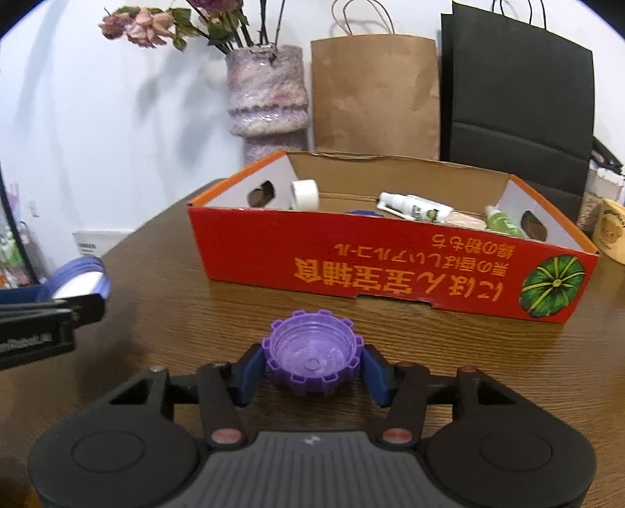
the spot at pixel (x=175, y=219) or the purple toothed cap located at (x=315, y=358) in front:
purple toothed cap located at (x=315, y=358)
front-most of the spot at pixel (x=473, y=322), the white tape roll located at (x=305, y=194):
spot at pixel (x=473, y=322)
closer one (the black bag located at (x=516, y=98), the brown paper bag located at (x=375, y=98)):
black bag
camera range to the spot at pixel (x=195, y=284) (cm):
24.8
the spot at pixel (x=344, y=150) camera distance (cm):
44.1
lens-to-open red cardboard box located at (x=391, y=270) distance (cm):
19.6
